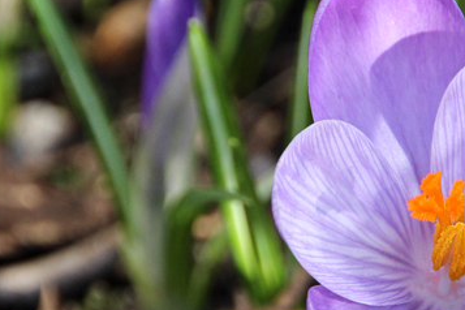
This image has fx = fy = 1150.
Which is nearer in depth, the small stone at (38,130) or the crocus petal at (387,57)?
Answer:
crocus petal
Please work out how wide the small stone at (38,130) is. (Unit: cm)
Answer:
1.3
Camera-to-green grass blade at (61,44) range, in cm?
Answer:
20.1
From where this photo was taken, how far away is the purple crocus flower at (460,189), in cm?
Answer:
15.8
